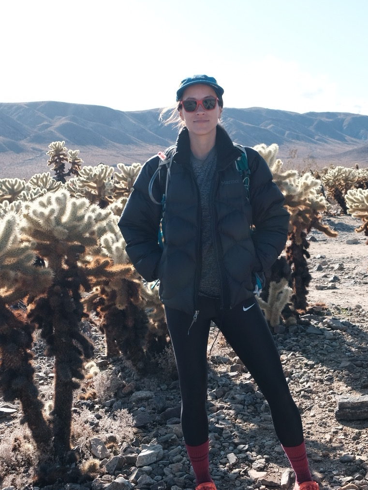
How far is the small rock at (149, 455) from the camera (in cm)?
435.5
